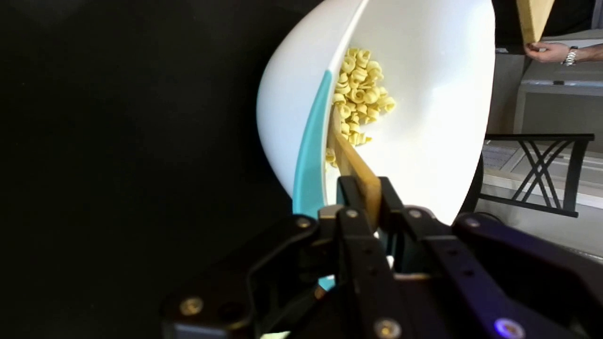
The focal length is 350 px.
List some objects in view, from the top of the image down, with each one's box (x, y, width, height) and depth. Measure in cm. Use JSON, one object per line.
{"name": "white bowl", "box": [257, 0, 238, 224], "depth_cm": 39.7}
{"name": "silver wristwatch", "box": [562, 46, 16, 20], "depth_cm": 110.5}
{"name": "yellow pasta piece", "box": [356, 49, 15, 19], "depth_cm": 40.8}
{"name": "yellow pasta piece", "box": [341, 56, 15, 18], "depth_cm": 39.5}
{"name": "yellow pasta piece", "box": [350, 68, 18, 15], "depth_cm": 40.4}
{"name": "yellow pasta piece", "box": [364, 87, 16, 17], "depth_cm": 41.5}
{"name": "yellow pasta piece", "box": [348, 89, 18, 15], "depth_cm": 43.3}
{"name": "yellow pasta piece", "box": [332, 93, 14, 12], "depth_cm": 41.1}
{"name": "yellow pasta piece", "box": [378, 97, 18, 16], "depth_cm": 42.9}
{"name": "yellow pasta piece", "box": [337, 105, 14, 15], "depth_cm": 42.5}
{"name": "black metal chair", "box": [479, 134, 115, 84], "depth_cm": 171.9}

